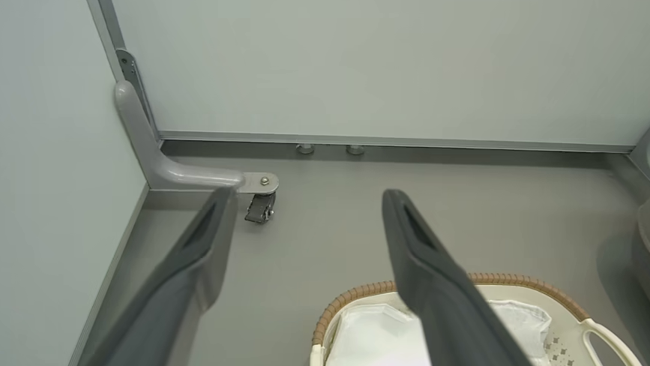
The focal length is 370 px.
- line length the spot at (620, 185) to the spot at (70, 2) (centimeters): 97.2
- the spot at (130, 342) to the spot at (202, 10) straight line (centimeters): 54.1
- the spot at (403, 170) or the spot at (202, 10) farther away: spot at (403, 170)
